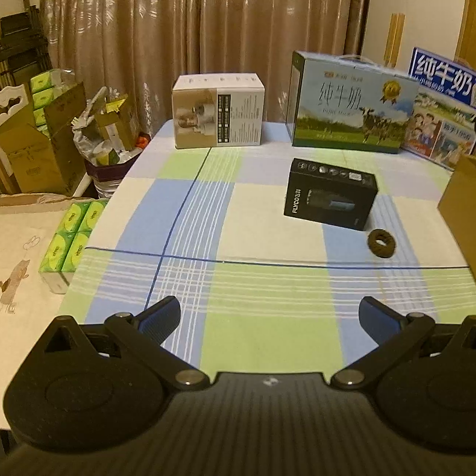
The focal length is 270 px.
Should a centred tool travel away from or towards the left side of the frame to grab the black box at pixel (330, 194)? Answer in JSON.
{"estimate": "away from"}
Would you need to add to the black box at pixel (330, 194)'s x-coordinate to reach the centre's x? Answer in JSON.
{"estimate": "no"}
